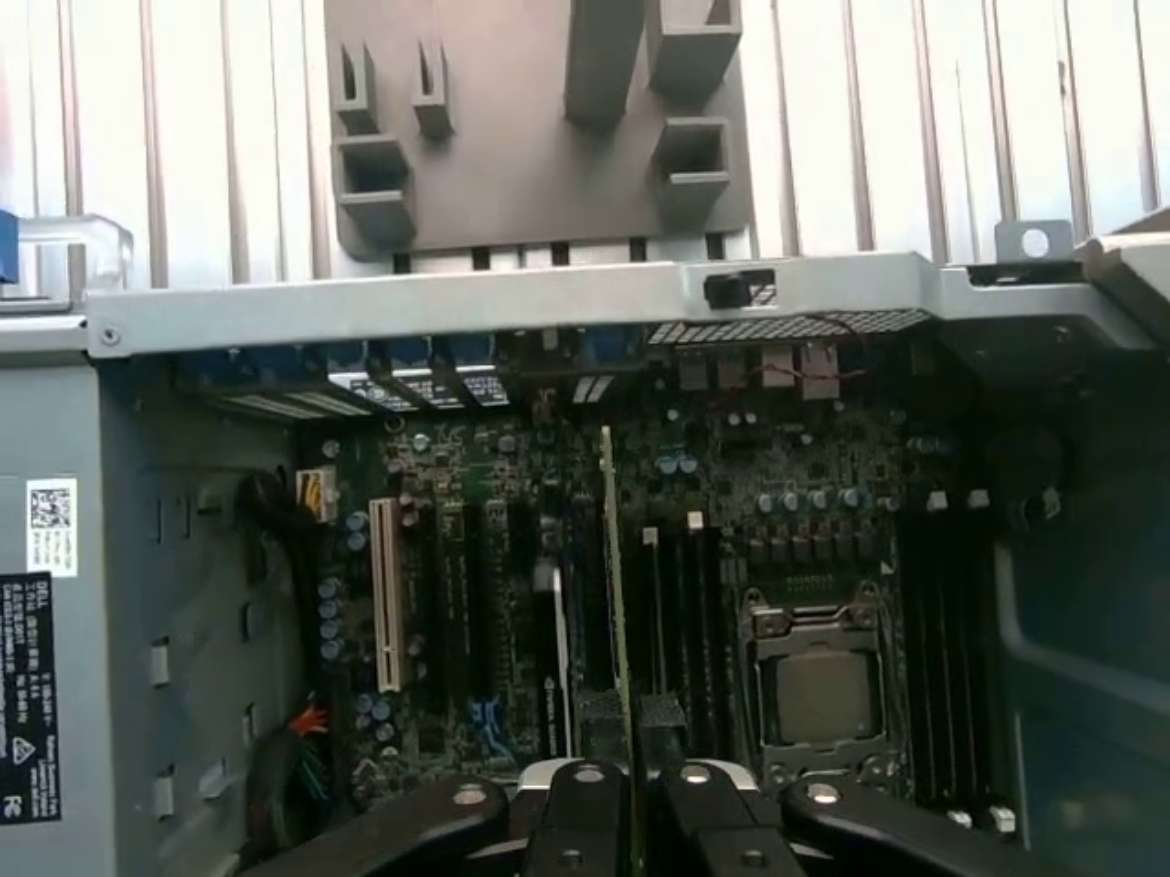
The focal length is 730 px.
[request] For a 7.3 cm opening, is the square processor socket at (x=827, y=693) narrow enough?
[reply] yep
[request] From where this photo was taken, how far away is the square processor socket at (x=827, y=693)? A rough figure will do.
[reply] About 34 cm.
